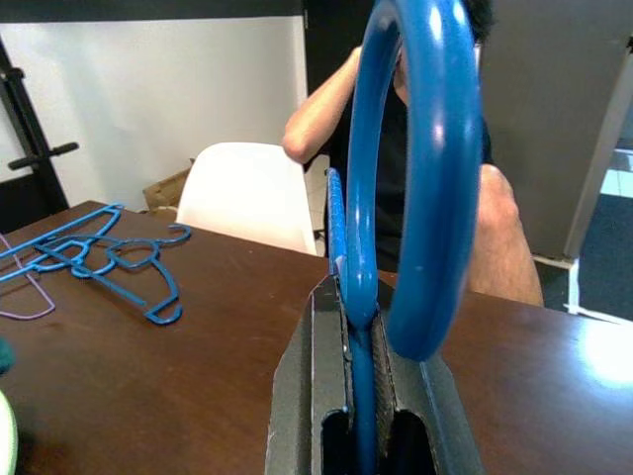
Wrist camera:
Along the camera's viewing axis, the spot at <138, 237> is 67.3 cm out.
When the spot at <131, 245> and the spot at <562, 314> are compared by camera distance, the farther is the spot at <131, 245>.
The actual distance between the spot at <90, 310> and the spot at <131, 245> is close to 16.0 cm.
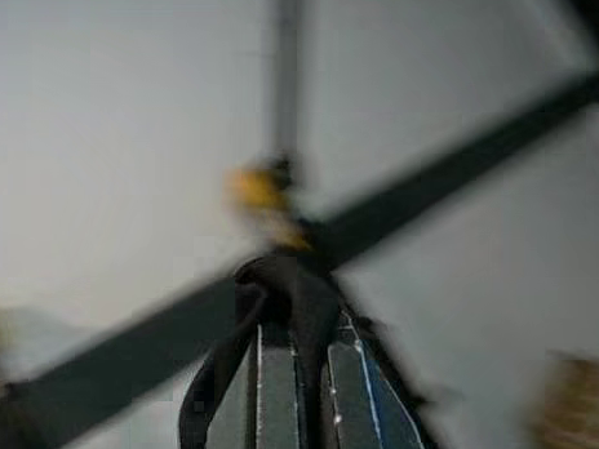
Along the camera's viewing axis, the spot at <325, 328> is 8.8 cm out.
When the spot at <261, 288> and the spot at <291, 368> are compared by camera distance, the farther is the spot at <261, 288>.
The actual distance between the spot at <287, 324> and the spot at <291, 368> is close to 1.3 cm.
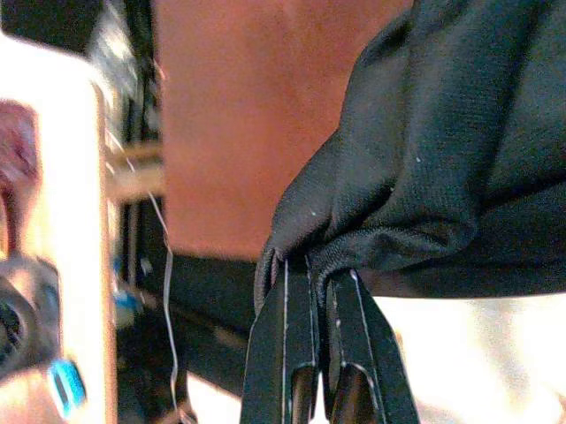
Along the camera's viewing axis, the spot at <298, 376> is 6.2 cm out.
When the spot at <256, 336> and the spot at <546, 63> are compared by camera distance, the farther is the spot at <546, 63>.
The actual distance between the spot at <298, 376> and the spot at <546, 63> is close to 9.8 cm.
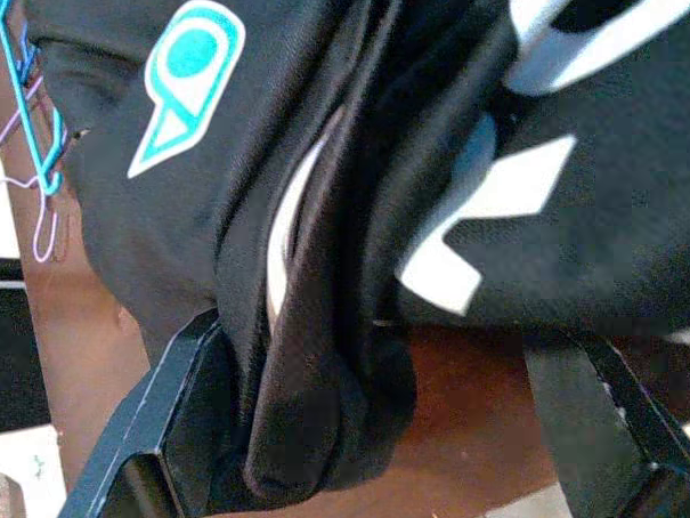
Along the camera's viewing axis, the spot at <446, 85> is 6.6 cm out.
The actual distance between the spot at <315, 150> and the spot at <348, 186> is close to 0.9 cm.
